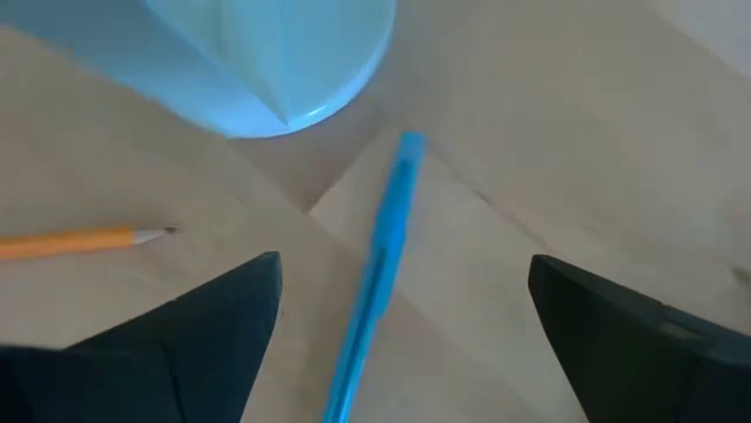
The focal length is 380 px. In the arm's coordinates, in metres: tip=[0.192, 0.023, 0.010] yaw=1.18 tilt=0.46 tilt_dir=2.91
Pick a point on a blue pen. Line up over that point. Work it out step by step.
Blue pen: pixel (374, 276)
Spot straight below the gripper: (411, 268)
Offset right in the picture ≈ -0.013 m
Offset up in the picture ≈ -0.003 m
Picture right, in the arm's axes = (cos(yaw), sin(yaw)) = (cos(1.18), sin(1.18)) = (0.381, 0.925)
Picture up, in the arm's axes = (-sin(yaw), cos(yaw)) = (-0.925, 0.381)
Move = offset right · picture right + offset up · picture up = -0.013 · (0.381, 0.925) + (-0.003) · (-0.925, 0.381) = (-0.002, -0.013) m
Target = tip + move = (0.192, 0.023) + (-0.002, -0.013) = (0.190, 0.010) m
Length of the move = √((-0.002)² + (-0.013)²) = 0.013 m
Lined up before the move (within 0.02 m)? 0.013 < 0.02, so yes
